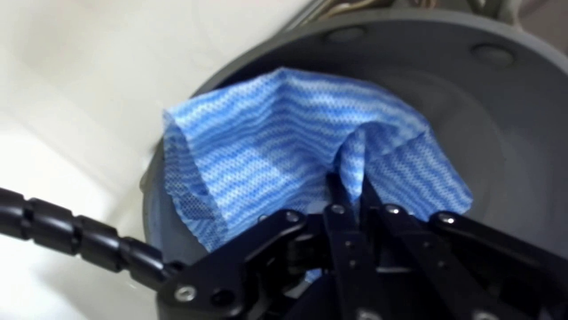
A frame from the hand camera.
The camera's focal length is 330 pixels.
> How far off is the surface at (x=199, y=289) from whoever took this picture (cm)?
approximately 8.5 centimetres
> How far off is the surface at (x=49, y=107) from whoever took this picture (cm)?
approximately 21.2 centimetres
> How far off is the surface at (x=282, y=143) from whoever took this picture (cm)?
approximately 16.7 centimetres
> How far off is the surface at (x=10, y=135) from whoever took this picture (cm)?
approximately 22.5 centimetres
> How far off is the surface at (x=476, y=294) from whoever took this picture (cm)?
approximately 7.6 centimetres
